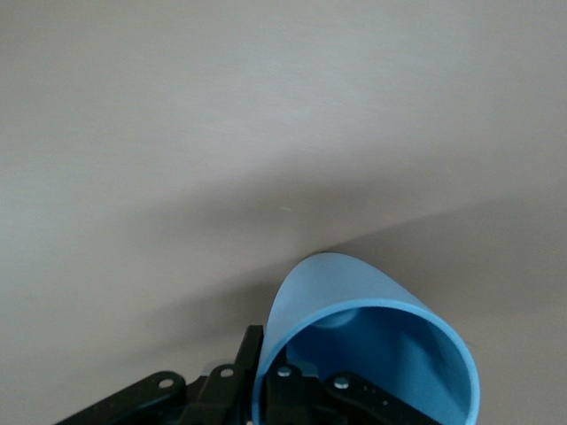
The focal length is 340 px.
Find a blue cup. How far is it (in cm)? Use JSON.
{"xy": [402, 336], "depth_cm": 18.0}
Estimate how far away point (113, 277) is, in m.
0.233
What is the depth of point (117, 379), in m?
0.250
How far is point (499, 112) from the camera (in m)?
0.203
